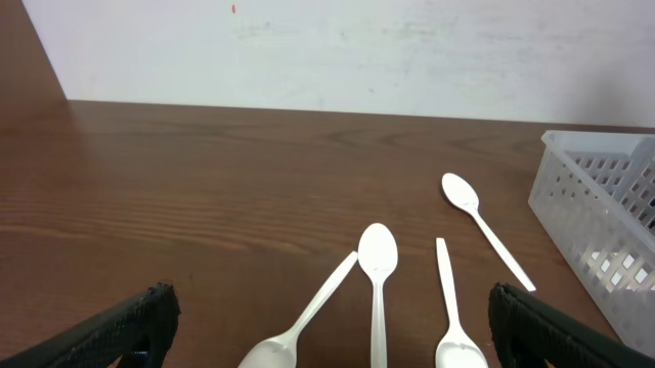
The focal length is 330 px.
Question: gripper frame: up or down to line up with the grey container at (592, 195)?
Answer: To aim directly at the grey container at (592, 195), the end effector must shift, in its own frame, down.

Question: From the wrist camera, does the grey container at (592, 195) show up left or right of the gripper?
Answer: The side of the gripper that the grey container at (592, 195) is on is the right.

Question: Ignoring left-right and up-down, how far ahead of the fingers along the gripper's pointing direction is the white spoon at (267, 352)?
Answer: The approach-axis offset between the TCP and the white spoon at (267, 352) is 88 mm.

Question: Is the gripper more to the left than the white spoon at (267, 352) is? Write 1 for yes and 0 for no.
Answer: 0

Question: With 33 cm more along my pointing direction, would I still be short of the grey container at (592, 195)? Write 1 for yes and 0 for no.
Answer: 0

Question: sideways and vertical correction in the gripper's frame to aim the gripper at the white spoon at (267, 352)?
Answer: The alignment correction needed for the white spoon at (267, 352) in gripper coordinates is 44 mm left and 138 mm down.

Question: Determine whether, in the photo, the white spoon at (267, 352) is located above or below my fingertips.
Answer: In the photo, the white spoon at (267, 352) is below the fingertips.

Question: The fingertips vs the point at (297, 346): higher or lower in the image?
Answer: In the image, the fingertips appear higher than the point at (297, 346).

